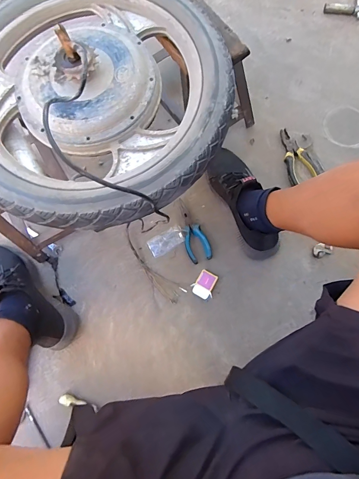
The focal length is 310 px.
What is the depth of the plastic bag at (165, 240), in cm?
74.0
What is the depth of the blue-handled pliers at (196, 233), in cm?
73.6
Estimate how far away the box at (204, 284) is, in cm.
70.5
